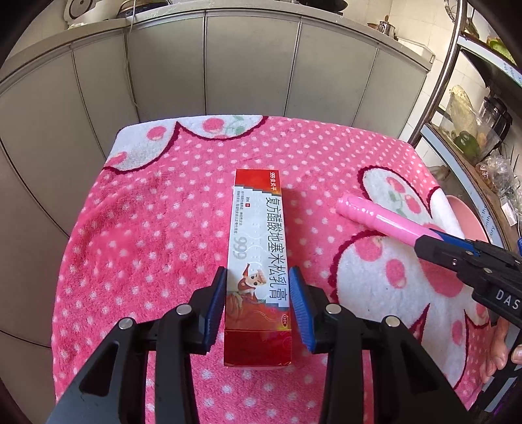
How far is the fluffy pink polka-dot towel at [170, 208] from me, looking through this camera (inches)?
6.9
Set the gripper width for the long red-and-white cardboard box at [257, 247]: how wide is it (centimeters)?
3.9
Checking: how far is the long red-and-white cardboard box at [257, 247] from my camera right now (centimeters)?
13.6
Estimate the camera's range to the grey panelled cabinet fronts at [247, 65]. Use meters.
0.694
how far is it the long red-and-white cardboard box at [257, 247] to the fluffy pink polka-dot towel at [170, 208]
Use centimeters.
9.7
